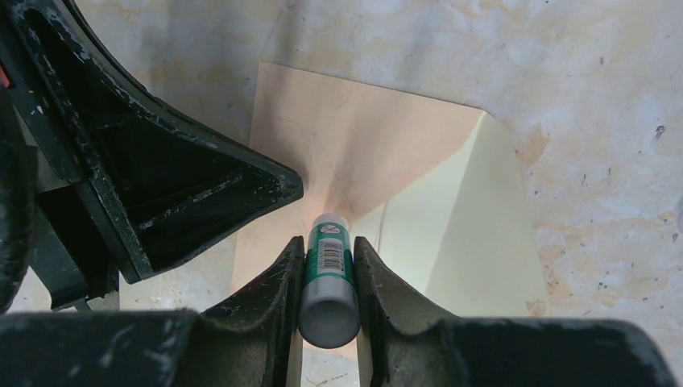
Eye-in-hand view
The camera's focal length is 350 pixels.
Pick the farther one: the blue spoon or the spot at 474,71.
not in frame

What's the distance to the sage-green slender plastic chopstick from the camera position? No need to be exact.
not in view

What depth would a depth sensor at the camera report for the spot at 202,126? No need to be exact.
around 147 mm

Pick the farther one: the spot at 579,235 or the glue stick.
the spot at 579,235

